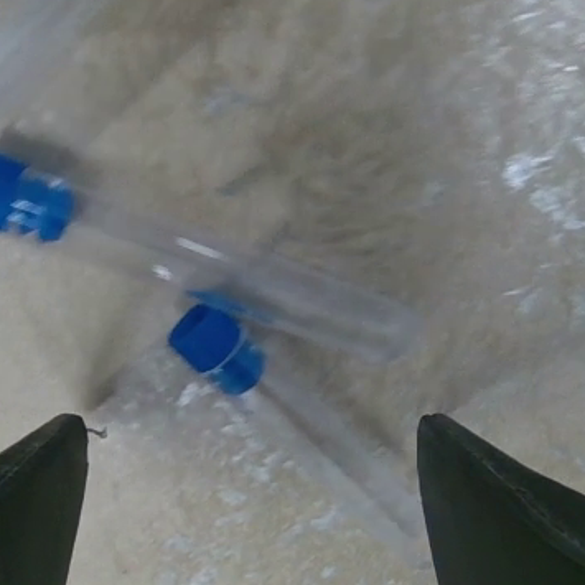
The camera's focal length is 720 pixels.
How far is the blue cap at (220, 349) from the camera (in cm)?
14.1
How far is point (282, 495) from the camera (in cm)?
16.9
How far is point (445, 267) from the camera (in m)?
0.136
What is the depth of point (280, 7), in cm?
11.3
